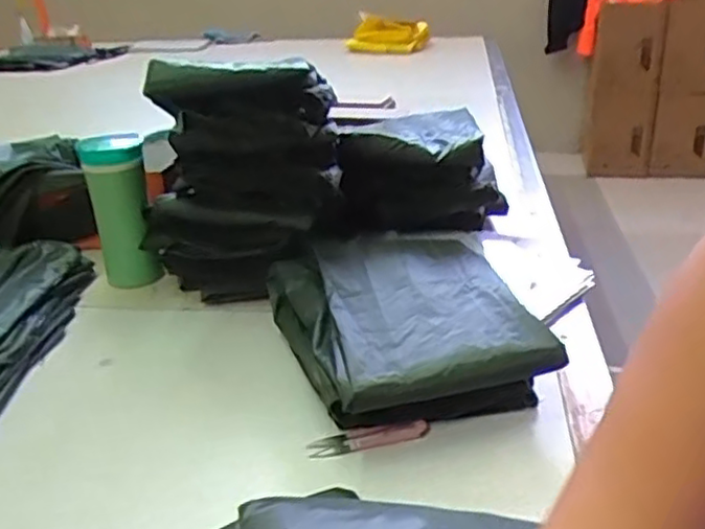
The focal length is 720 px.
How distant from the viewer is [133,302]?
34.14 inches

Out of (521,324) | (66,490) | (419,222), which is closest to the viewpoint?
(66,490)

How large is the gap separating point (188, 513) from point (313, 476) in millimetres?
102

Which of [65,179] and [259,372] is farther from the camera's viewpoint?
[65,179]

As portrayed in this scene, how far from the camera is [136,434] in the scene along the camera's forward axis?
634 mm

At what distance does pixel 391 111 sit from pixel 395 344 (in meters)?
1.38

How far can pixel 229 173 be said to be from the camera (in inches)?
31.52

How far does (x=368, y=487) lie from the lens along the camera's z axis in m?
0.56

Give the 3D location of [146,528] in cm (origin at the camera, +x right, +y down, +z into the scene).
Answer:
(-15.7, 20.1, 54.5)

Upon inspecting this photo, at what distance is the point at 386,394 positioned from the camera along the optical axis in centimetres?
59.5

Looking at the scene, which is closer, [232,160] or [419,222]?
[232,160]

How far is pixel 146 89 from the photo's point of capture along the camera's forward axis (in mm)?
752

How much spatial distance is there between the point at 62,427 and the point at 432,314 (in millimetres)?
356

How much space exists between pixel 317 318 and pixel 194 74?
0.927ft

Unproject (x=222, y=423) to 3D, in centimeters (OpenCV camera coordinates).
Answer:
(-11.9, 14.5, 65.3)

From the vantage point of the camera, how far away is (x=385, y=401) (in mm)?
597

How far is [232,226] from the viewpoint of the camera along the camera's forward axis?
0.81m

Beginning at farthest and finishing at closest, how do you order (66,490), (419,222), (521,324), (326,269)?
(419,222), (326,269), (521,324), (66,490)

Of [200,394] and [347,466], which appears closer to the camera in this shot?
[347,466]

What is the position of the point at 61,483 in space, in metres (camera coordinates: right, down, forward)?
(-0.236, 0.177, 0.580)

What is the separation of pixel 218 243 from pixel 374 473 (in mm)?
346

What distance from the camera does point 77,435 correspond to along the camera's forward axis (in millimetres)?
637

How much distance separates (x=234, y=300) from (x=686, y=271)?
0.60m
